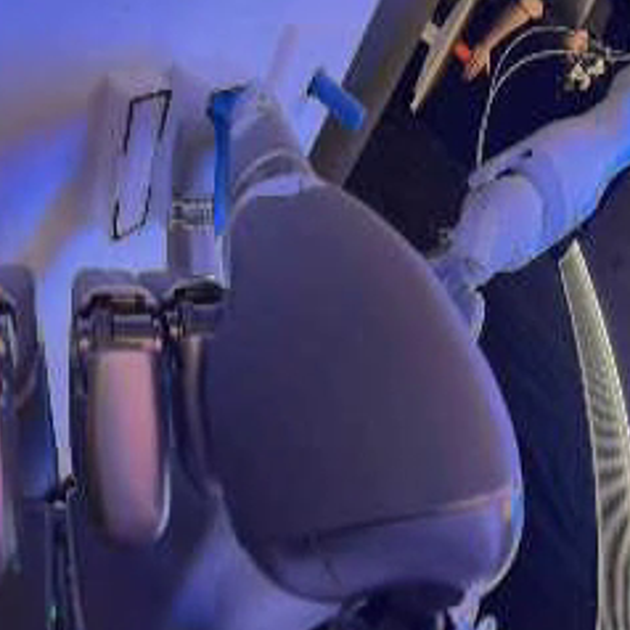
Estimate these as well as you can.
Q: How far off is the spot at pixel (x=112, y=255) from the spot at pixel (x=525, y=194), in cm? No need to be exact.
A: approx 42 centimetres
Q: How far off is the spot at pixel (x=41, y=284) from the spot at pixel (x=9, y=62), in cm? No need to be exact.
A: approx 8 centimetres
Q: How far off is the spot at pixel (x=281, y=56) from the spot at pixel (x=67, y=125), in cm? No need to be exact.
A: approx 13 centimetres
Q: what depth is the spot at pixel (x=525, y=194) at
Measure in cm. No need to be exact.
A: About 37 centimetres.
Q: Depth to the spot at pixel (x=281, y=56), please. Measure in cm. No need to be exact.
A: Approximately 18 centimetres.
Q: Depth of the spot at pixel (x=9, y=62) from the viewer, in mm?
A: Its depth is about 58 millimetres.
